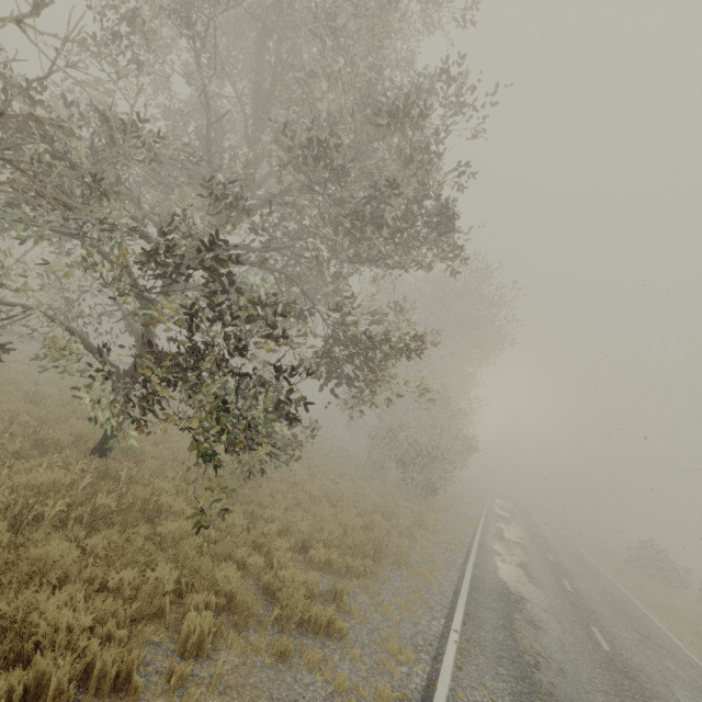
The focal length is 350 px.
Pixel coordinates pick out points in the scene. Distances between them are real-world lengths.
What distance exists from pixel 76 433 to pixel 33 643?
780cm

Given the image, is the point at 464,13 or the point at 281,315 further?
the point at 464,13

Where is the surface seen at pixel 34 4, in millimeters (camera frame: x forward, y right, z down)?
(4652, -4194, -4587)

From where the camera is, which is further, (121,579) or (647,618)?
(647,618)

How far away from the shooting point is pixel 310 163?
23.9ft

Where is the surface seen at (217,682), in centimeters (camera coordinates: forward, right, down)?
(421, -160, 398)

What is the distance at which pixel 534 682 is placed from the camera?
6496 millimetres

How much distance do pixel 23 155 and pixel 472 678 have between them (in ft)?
41.5

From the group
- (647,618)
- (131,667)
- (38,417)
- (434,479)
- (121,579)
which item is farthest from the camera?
(434,479)

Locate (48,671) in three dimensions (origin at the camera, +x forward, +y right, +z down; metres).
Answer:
(3.48, -3.00, 3.18)

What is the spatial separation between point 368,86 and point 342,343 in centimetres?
618

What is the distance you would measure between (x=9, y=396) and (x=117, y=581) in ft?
28.6

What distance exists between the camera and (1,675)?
3557 millimetres

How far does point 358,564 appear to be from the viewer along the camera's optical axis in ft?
27.9

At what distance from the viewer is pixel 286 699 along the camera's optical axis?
445 cm

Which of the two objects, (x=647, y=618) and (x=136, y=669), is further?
(x=647, y=618)

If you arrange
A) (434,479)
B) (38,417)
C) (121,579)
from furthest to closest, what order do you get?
(434,479), (38,417), (121,579)

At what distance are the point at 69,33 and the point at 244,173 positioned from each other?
4.69 meters

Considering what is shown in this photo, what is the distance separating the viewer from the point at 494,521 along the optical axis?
945 inches

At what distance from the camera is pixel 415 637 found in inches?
271

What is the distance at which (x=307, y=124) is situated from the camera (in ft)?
28.9

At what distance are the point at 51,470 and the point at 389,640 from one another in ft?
24.3

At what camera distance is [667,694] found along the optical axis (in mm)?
8008
